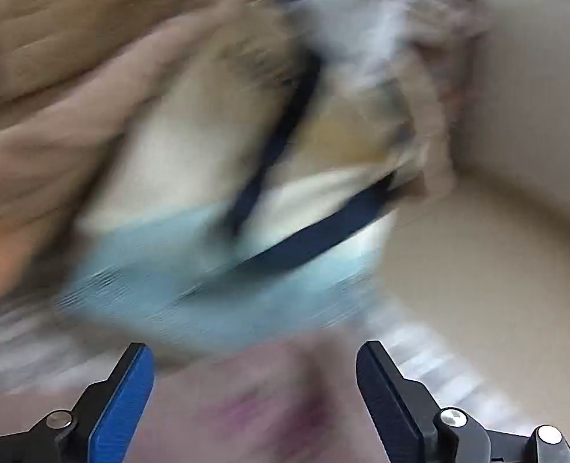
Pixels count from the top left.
**Question:** what is the distance from camera to the white-and-blue bag at (255, 217) minus the distance to the surface at (448, 416)
**Answer:** 18.7cm.

**Question:** Tell me if the tan blanket at (51, 77) is nearer to the camera than 60cm.
**Answer:** Yes.

**Question:** From the camera, how far is the surface at (99, 307)?
**Answer:** 19.4cm.

**Question:** Guess how far the surface at (369, 248) is from the lens.
**Answer:** 29.5cm.

**Question:** In terms of depth, which comes first from the camera: the surface at (298, 435) or the surface at (281, 18)?
**Answer:** The surface at (298, 435).

**Question:** what depth is the surface at (1, 19) at
**Answer:** 25.2cm.

**Question:** How far does the surface at (334, 27) lie from the point of view of this shot?
**Answer:** 31.4cm.

